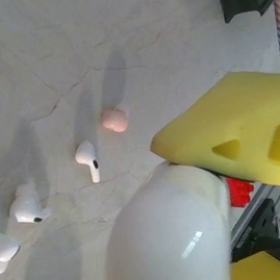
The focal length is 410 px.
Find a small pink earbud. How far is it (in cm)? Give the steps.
Position in the image: (116, 119)
Edges: (101, 119), (127, 119)
Size in pixels = 127 - 101 = 26 px
True size ≈ 2.0 cm
Distance from the camera = focal length * true size / size in pixels = 410 * 2.0 / 26 = 31.5 cm
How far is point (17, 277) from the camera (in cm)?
25.1
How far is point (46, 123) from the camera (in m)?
0.26
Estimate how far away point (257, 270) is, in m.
0.15
